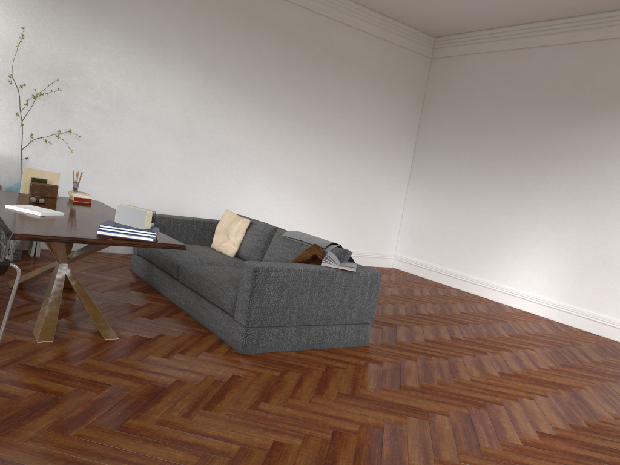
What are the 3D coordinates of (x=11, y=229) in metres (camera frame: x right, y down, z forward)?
(-1.68, -0.08, 3.03)

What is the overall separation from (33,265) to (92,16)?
9.46 feet

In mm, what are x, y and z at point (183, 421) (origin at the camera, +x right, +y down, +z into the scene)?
(-642, 895, 2717)

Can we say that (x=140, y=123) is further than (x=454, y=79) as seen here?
No

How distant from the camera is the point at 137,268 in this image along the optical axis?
5717mm

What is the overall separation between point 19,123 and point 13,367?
378 centimetres

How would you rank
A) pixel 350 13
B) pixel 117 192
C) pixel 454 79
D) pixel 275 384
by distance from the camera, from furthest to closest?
1. pixel 454 79
2. pixel 350 13
3. pixel 117 192
4. pixel 275 384

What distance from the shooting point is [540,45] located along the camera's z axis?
24.6ft

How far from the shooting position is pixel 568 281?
699 centimetres

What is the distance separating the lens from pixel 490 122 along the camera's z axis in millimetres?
8115

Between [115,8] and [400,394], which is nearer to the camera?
[400,394]

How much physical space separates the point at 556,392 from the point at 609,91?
4.40m

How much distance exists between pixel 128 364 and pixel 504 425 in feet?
7.76

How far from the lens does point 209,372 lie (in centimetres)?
340

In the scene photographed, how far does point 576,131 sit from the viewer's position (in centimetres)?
704

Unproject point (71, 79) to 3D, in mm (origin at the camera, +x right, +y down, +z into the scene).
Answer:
(-2686, -1863, 6053)

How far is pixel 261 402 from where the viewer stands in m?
3.09

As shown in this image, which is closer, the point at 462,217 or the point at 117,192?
the point at 117,192

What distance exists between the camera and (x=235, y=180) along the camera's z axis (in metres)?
7.47

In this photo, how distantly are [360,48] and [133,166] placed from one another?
12.9ft

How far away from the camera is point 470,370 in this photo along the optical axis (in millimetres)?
4340

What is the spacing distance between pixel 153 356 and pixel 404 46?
23.0ft

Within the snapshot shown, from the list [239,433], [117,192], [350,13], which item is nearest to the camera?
[239,433]
